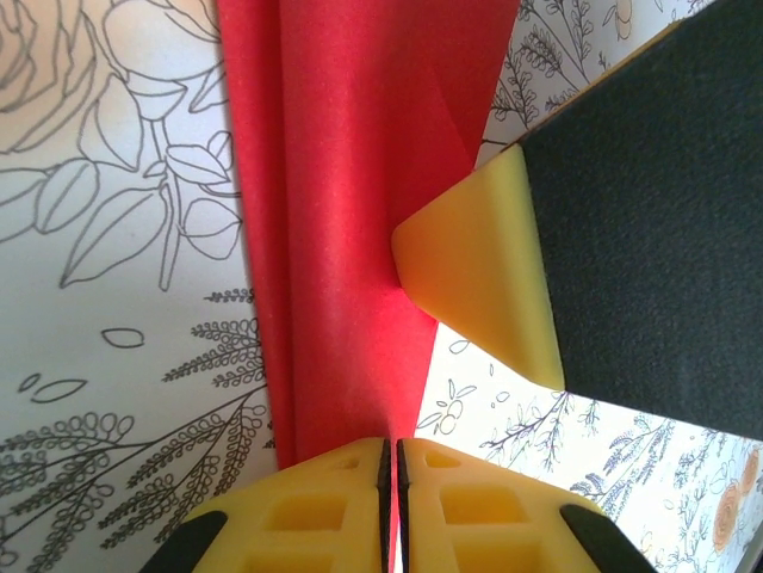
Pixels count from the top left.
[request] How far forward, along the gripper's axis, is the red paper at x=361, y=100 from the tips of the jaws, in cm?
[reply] Close to 1.9 cm.
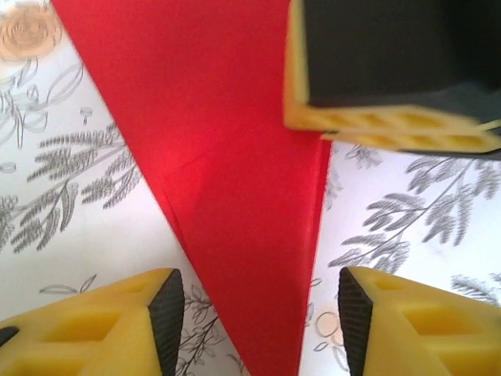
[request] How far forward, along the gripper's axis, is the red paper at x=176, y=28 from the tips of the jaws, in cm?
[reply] Close to 10.6 cm.
